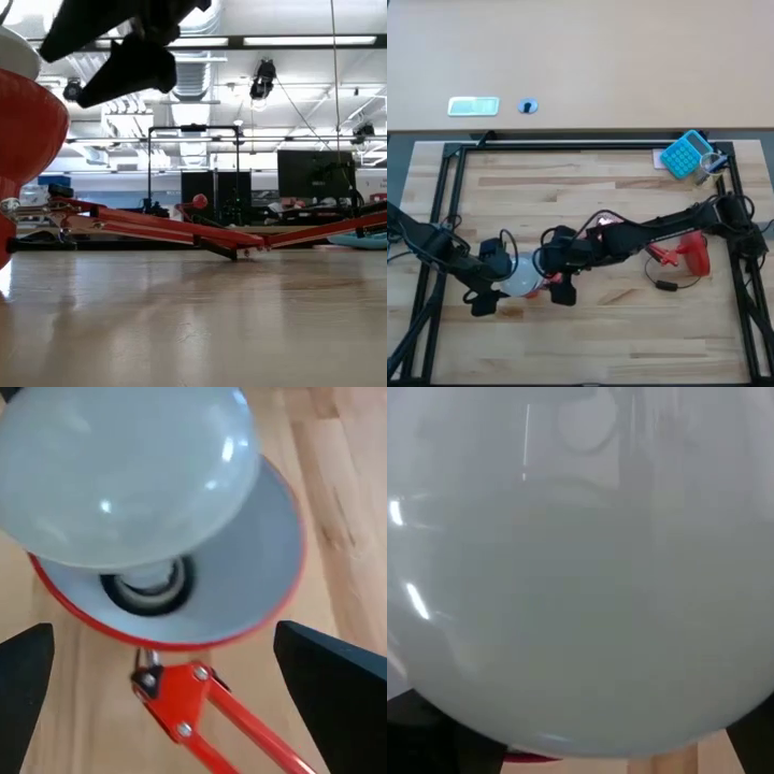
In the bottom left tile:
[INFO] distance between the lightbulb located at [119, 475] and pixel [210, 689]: 12.9 centimeters.
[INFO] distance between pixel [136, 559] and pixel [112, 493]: 2.2 centimeters.
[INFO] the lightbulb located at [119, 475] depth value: 10.5 centimeters.
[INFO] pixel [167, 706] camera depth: 17.8 centimeters.
